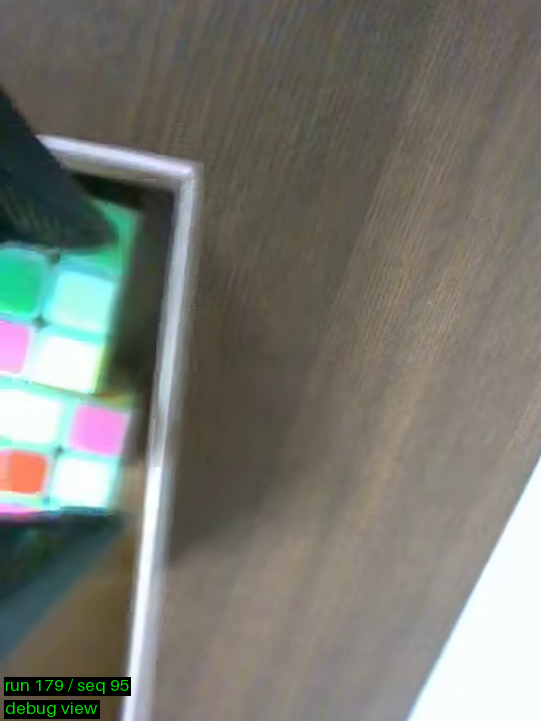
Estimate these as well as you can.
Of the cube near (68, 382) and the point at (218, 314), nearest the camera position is the cube near (68, 382).
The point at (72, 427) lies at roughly 15 centimetres from the camera.
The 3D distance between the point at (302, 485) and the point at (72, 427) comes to 13 centimetres.
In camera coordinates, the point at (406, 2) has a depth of 19 centimetres.
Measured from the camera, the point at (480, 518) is 27 centimetres away.
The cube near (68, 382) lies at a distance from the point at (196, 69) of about 12 centimetres.
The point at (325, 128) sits 20 centimetres from the camera.
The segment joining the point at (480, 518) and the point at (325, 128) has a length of 22 centimetres.
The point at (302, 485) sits 24 centimetres from the camera.
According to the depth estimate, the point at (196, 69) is 18 centimetres from the camera.
